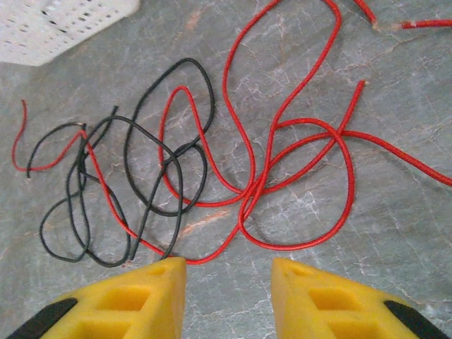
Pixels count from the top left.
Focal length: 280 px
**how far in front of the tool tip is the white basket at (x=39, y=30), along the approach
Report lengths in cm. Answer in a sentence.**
Counting only the direction the gripper points, the white basket at (x=39, y=30) is ahead of the jaw tips by 23.3cm.

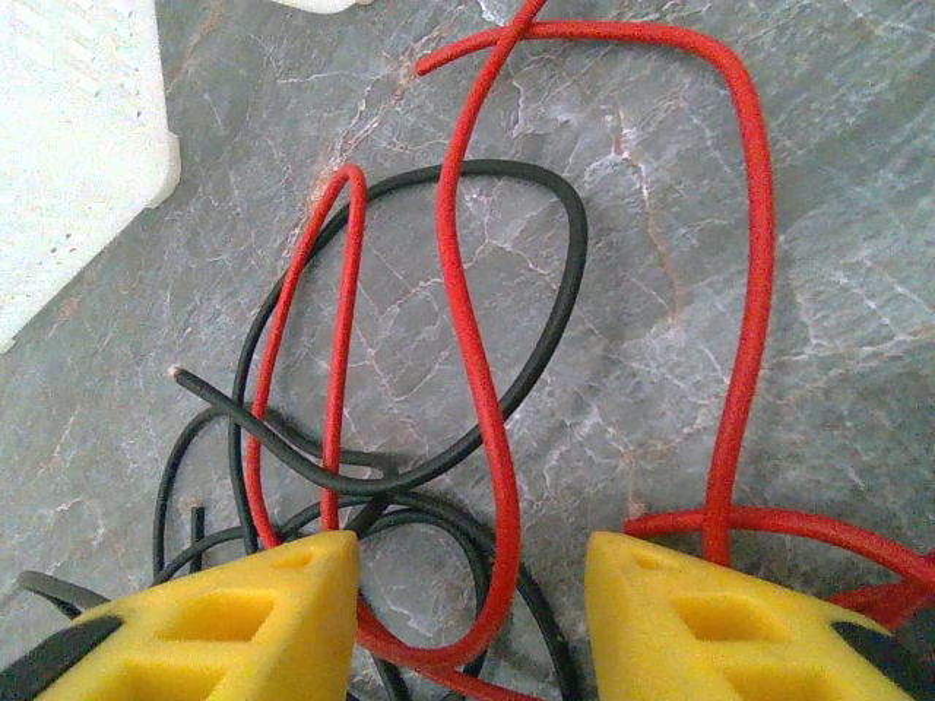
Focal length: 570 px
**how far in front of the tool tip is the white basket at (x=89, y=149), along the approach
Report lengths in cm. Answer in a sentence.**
Counting only the direction the gripper points, the white basket at (x=89, y=149) is ahead of the jaw tips by 10.5cm.

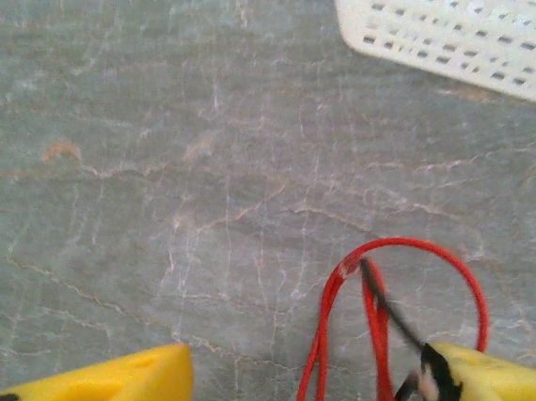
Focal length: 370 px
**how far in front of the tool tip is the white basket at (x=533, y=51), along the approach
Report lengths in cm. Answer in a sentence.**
Counting only the direction the gripper points, the white basket at (x=533, y=51) is ahead of the jaw tips by 12.5cm.

